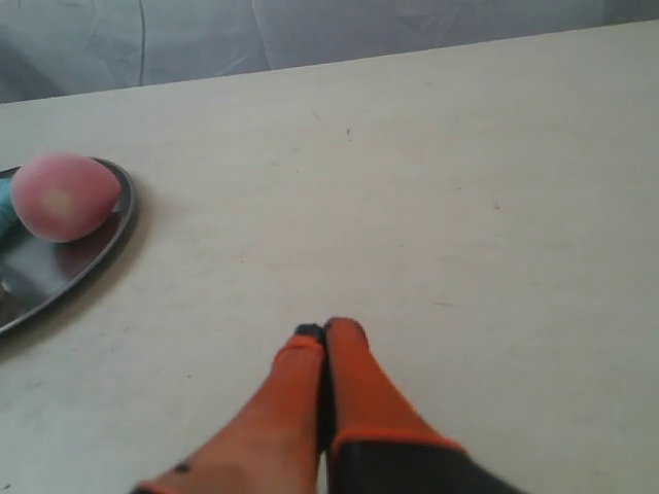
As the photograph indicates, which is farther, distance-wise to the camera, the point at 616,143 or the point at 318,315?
the point at 616,143

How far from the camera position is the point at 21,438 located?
0.310 metres

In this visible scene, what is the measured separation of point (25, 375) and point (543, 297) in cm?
34.6

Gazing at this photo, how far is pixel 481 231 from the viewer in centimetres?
37.5

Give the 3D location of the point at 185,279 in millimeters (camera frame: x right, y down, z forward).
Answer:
(-110, 43, 393)

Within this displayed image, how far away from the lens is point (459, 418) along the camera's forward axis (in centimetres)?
27.0

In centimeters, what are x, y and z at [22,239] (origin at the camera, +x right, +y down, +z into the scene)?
(-28.4, 1.4, 47.5)

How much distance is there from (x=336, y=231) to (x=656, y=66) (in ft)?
1.252

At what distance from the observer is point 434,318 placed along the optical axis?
322mm

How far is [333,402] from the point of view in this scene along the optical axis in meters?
0.092

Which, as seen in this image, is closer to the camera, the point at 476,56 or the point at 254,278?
the point at 254,278

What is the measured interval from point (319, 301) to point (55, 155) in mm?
269

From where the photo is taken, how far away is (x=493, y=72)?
1.879 feet

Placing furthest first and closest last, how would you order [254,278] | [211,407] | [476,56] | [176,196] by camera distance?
[476,56] → [176,196] → [254,278] → [211,407]

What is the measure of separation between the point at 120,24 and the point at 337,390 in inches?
34.46

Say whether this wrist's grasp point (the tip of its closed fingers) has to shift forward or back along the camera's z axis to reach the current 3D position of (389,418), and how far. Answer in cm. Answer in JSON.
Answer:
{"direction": "back", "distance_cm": 4.3}

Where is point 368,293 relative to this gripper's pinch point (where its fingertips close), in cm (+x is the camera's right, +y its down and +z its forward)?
(2.8, 1.6, 22.7)

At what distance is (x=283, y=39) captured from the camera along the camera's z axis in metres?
0.795

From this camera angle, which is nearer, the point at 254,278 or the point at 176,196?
the point at 254,278

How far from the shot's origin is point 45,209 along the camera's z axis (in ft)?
1.365

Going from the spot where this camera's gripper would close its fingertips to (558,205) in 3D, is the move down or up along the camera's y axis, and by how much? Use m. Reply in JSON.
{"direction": "up", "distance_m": 0.046}

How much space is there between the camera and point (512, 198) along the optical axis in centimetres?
39.7

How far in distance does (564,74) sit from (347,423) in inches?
21.80

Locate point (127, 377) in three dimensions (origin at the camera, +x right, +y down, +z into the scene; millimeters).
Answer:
(-130, 99, 331)

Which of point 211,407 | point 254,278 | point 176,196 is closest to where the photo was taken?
point 211,407

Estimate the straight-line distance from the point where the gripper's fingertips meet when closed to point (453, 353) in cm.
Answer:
19.9

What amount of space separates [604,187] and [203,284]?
312mm
